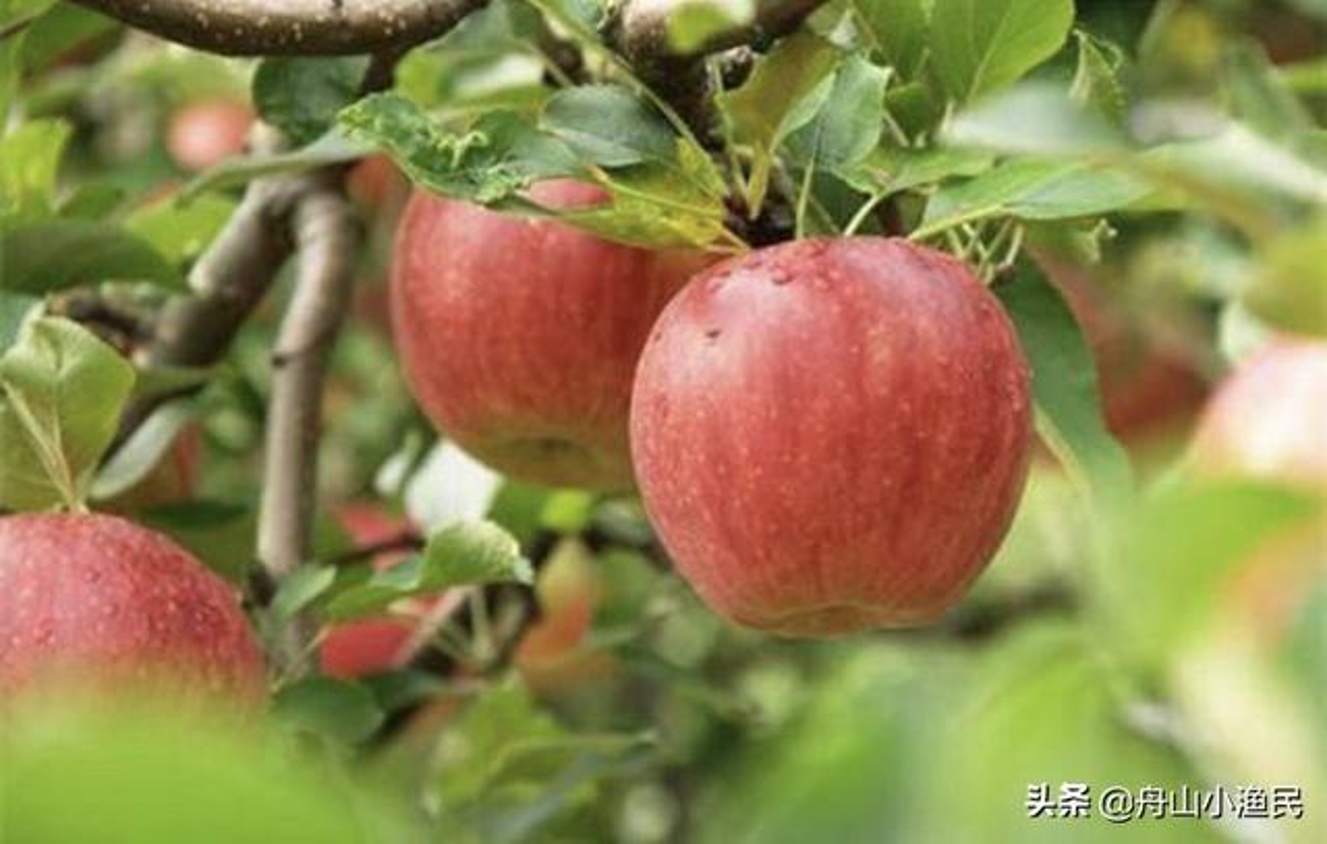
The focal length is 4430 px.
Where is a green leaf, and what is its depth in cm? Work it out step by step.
Location: (1066, 388)
Opposite edges: (1021, 268), (1112, 504)
Apparent size = sqrt((1112 - 1021)**2 + (504 - 268)**2) = 253 px
Real size ~ 5.7 cm
Distance = focal length * real size / apparent size = 4430 * 5.7 / 253 = 99.8 cm
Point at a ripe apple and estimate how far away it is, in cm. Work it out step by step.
Location: (830, 432)
Opposite edges: (710, 602), (954, 262)
Apparent size = sqrt((954 - 710)**2 + (602 - 262)**2) = 418 px
Real size ~ 8.5 cm
Distance = focal length * real size / apparent size = 4430 * 8.5 / 418 = 90.1 cm
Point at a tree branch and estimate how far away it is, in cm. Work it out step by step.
Location: (303, 384)
Opposite edges: (283, 666), (328, 173)
Apparent size = sqrt((328 - 283)**2 + (666 - 173)**2) = 495 px
Real size ~ 13.0 cm
Distance = focal length * real size / apparent size = 4430 * 13.0 / 495 = 116.3 cm
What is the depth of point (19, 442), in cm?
96.8
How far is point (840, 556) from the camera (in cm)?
90.5
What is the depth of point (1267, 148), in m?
0.77
